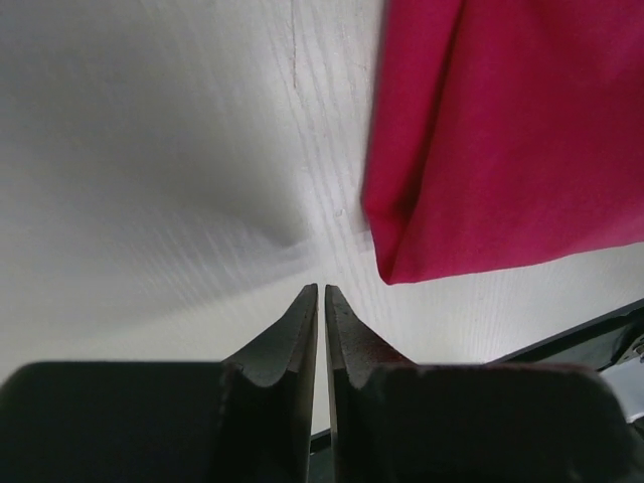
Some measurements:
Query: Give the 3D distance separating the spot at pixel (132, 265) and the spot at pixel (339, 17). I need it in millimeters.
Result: about 99 millimetres
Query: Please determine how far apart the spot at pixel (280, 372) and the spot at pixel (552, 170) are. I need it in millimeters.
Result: about 105 millimetres
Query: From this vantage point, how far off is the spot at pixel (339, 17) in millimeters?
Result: about 99 millimetres
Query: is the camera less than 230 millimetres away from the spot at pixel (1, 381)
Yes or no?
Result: yes
